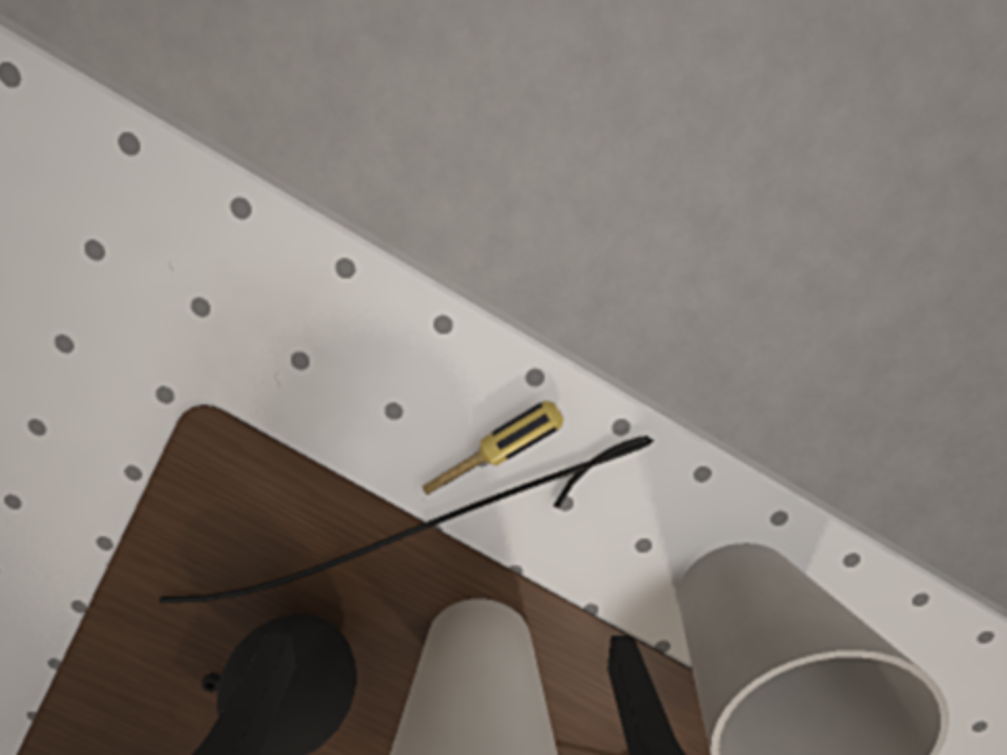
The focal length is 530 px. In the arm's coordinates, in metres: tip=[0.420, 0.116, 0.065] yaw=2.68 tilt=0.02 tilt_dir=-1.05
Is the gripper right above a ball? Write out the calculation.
Ball: pixel (308, 690)
Spot straight below the gripper: (470, 465)
Gap right in the image: about -0.073 m
Gap up in the image: about -0.093 m
Image right, in the arm's axes = (cos(yaw), sin(yaw)) = (cos(2.68), sin(2.68)) = (-0.895, 0.445)
Image up, in the arm's axes = (-sin(yaw), cos(yaw)) = (-0.445, -0.895)
Move = gap right * image right + gap up * image up = -0.073 * (-0.895, 0.445) + (-0.093) * (-0.445, -0.895) = (0.107, 0.051) m
Target = tip + move = (0.420, 0.116) + (0.107, 0.051) = (0.527, 0.167) m
Distance to move = sqrt(0.107^2 + 0.051^2) = 0.119 m
Lined up (within 0.02 m)? 0.119 >= 0.02, so no
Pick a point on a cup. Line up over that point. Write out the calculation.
Cup: pixel (473, 751)
Spot straight below the gripper: (470, 465)
Gap right in the image: about 0.005 m
Gap up in the image: about -0.076 m
Image right, in the arm's axes = (cos(yaw), sin(yaw)) = (cos(2.68), sin(2.68)) = (-0.895, 0.445)
Image up, in the arm's axes = (-sin(yaw), cos(yaw)) = (-0.445, -0.895)
Move = gap right * image right + gap up * image up = 0.005 * (-0.895, 0.445) + (-0.076) * (-0.445, -0.895) = (0.029, 0.070) m
Target = tip + move = (0.420, 0.116) + (0.029, 0.070) = (0.449, 0.186) m
Distance to move = sqrt(0.029^2 + 0.070^2) = 0.076 m
Lined up before the move (within 0.02 m)? 0.076 >= 0.02, so no
